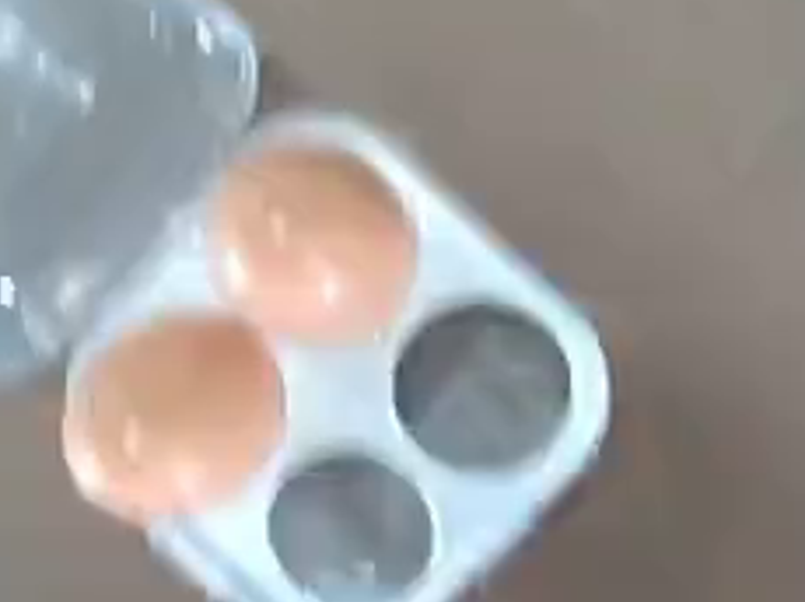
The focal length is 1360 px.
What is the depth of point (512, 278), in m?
0.298
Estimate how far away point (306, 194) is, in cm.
27.8
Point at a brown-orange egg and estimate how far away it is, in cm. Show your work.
Position in the image: (313, 232)
Edges: (215, 245), (414, 245)
Size in pixels = 414 - 215 = 199 px
Real size ≈ 4.3 cm
Depth = focal length × real size / size in pixels = 1360 × 4.3 / 199 = 29.4 cm
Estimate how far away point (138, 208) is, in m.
0.303
